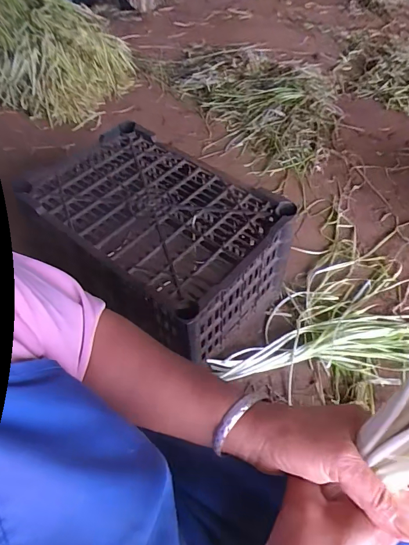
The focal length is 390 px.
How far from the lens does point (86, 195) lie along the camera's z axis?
787 millimetres

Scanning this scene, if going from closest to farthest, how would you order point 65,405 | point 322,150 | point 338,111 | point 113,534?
point 113,534 < point 65,405 < point 322,150 < point 338,111

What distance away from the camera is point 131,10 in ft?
6.343

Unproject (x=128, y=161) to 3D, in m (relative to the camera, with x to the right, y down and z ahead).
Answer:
(-0.170, -0.248, 0.862)

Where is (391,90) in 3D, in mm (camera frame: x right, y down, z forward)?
(768, -747, 1584)

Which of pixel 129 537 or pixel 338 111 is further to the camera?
pixel 338 111

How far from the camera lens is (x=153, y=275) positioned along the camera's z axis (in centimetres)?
66.7

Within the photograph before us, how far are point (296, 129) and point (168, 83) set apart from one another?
1.829 feet

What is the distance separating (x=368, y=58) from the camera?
5.916ft

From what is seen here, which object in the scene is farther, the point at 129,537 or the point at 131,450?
the point at 131,450

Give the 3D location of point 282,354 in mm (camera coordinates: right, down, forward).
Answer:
(173, 183, 861)

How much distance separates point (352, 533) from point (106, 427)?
17.4cm

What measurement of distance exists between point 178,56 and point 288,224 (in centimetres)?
139.6

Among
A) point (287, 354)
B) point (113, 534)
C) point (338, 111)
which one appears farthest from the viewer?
point (338, 111)

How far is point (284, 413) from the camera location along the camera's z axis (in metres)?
0.295

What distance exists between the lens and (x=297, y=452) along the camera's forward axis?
0.273 metres

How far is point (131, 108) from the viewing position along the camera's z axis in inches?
58.54

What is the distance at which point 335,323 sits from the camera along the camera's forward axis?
0.912m

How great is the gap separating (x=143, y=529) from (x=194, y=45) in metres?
1.878

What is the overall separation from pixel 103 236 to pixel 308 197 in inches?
28.48

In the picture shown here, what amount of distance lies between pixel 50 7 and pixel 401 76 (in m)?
1.405

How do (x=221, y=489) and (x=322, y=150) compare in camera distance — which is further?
(x=322, y=150)

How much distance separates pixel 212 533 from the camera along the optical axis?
0.361 m
